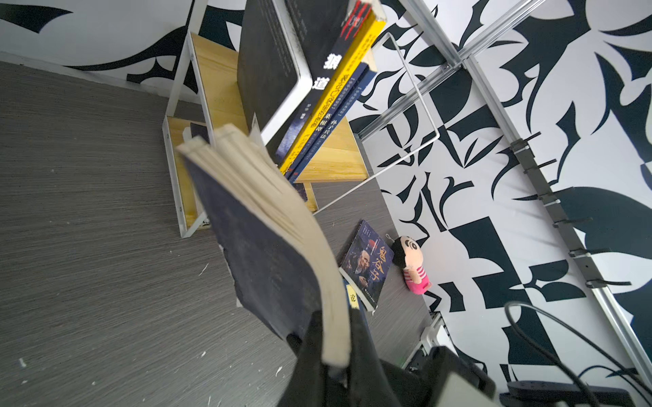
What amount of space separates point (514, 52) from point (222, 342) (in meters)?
0.980

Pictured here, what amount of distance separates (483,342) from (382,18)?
97.2 centimetres

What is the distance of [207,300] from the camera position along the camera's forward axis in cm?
37.3

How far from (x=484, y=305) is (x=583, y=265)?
11.08 inches

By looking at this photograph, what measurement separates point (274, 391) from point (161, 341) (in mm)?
199

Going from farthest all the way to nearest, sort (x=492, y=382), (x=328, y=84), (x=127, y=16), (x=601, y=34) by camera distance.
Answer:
(x=601, y=34)
(x=127, y=16)
(x=328, y=84)
(x=492, y=382)

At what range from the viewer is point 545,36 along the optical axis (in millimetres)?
617

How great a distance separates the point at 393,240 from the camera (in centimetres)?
83.7

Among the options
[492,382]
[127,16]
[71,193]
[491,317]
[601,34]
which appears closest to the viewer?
[492,382]

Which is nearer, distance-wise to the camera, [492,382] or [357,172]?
[492,382]

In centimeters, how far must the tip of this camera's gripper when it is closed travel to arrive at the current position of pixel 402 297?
73.2

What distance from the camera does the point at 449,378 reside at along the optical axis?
4.50 inches

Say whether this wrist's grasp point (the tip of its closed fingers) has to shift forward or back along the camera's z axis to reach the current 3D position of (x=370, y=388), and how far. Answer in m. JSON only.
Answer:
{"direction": "back", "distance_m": 0.038}

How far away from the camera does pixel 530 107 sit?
0.648 metres

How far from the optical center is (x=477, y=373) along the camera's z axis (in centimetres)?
12.1

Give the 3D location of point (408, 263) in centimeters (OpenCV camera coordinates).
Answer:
(24.4, 20.1, 73.1)

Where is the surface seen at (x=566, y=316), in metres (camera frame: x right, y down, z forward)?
(0.646, 0.312, 0.627)

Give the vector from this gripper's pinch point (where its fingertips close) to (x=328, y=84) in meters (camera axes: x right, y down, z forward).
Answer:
(-0.003, -0.125, 0.066)

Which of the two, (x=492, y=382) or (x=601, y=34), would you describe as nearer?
(x=492, y=382)

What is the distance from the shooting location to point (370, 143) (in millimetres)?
1002

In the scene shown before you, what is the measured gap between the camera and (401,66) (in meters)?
0.734

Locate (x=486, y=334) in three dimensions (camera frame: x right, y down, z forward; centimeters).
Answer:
(51.3, 43.3, 75.9)

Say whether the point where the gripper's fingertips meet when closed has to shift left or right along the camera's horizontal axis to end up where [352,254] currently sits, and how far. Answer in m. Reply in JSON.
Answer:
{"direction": "right", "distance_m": 0.056}

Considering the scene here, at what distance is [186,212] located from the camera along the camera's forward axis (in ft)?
1.210

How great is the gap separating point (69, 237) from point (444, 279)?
0.957 meters

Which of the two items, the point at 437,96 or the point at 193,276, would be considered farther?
the point at 437,96

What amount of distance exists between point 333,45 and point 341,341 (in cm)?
13.7
